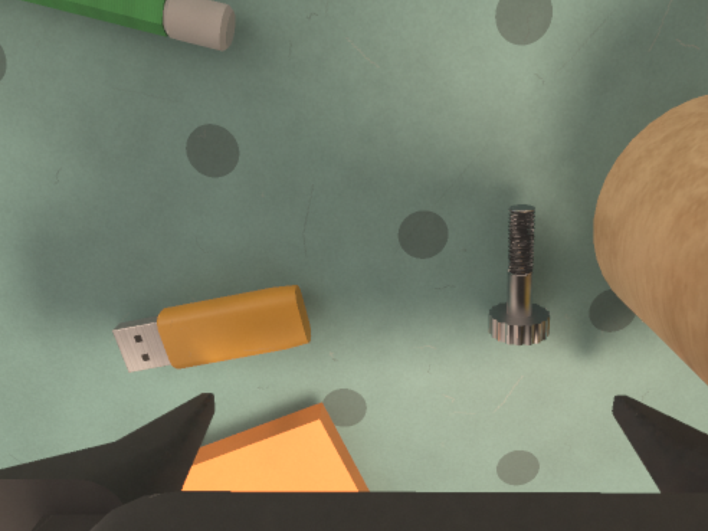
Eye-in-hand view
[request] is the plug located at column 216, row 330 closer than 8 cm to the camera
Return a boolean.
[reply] false
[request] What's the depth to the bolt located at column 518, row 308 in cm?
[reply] The bolt located at column 518, row 308 appears at a camera distance of 13.4 cm.
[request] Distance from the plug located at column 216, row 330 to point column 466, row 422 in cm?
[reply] Between point column 466, row 422 and the plug located at column 216, row 330, the distance is 7.1 cm.
